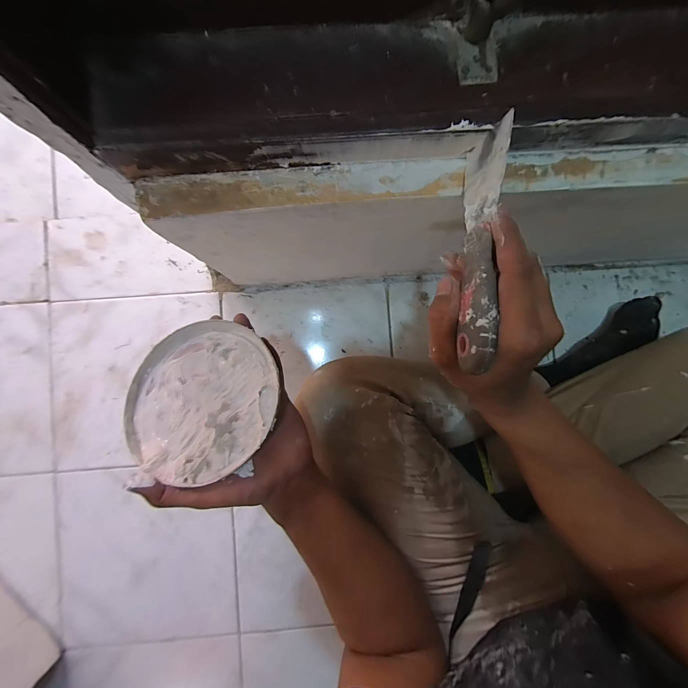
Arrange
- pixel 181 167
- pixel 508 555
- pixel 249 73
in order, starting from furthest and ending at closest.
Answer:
pixel 508 555 > pixel 181 167 > pixel 249 73

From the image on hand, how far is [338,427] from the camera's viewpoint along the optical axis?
0.350 meters

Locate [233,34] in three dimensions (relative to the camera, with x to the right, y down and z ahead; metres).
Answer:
(-0.085, -0.237, 0.229)

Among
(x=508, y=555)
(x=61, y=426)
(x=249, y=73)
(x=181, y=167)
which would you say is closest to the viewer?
(x=249, y=73)

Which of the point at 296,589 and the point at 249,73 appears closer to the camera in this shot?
the point at 249,73

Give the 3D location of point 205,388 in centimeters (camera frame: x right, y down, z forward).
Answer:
(-13.6, 4.3, 29.4)

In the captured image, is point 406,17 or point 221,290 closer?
point 406,17

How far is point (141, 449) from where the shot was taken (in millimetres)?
280

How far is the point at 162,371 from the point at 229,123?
233 mm

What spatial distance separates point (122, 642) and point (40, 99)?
822 mm

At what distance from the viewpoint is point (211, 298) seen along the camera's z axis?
0.553 m

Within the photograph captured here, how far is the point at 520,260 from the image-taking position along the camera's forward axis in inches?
7.98

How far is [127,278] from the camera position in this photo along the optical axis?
557 mm

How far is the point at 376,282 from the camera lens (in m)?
0.563

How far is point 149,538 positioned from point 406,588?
0.474 metres

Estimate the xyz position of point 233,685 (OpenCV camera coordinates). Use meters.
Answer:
(-0.200, 0.621, 0.544)

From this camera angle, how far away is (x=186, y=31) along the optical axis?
22.7 cm

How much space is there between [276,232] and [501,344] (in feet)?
0.798

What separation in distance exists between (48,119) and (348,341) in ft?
1.415

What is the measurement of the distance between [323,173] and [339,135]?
1.40 inches

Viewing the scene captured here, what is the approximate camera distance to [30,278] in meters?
0.569

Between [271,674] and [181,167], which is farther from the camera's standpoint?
[271,674]

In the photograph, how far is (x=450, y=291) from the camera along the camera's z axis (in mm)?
226
